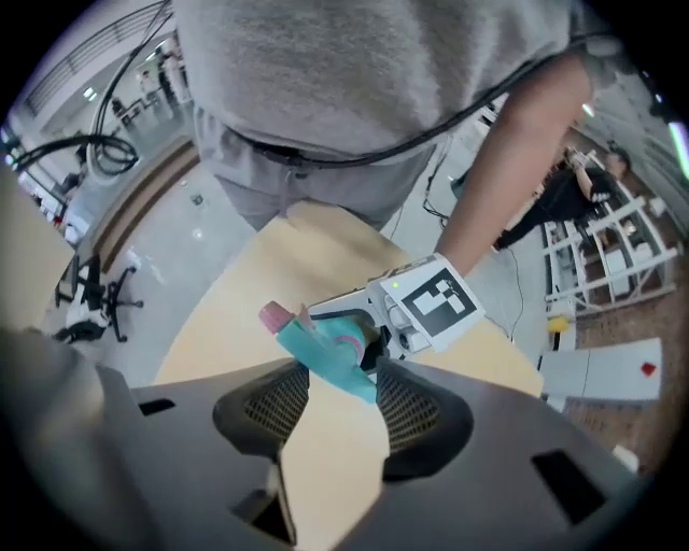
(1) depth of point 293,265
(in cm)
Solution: 31.7 centimetres
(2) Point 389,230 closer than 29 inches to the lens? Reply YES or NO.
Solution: NO
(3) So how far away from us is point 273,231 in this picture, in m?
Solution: 0.328 metres
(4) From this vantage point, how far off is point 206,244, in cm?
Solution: 138.5 centimetres
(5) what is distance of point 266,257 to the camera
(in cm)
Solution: 31.1 centimetres
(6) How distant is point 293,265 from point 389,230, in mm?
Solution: 1335 millimetres
